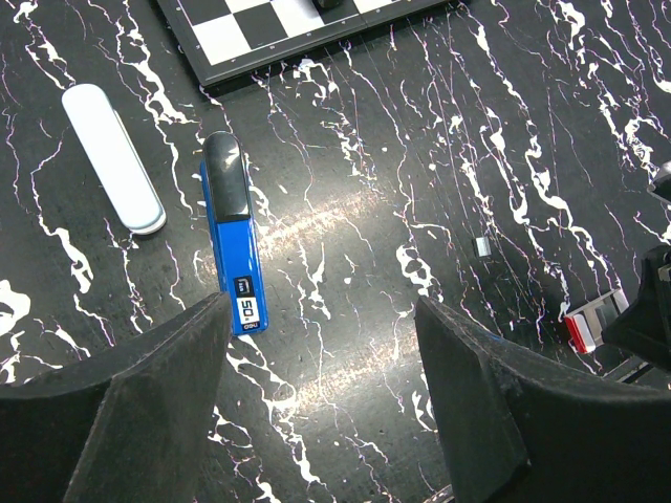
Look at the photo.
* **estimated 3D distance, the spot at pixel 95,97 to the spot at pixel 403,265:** 0.269 metres
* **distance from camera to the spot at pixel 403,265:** 0.366 metres
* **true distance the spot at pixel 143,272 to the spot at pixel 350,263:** 0.167 metres
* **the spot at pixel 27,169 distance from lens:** 0.307 metres
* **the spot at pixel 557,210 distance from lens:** 0.412 metres
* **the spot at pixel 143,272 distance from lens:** 0.316 metres
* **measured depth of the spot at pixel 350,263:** 0.355 metres
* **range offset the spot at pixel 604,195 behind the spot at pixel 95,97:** 0.150 metres
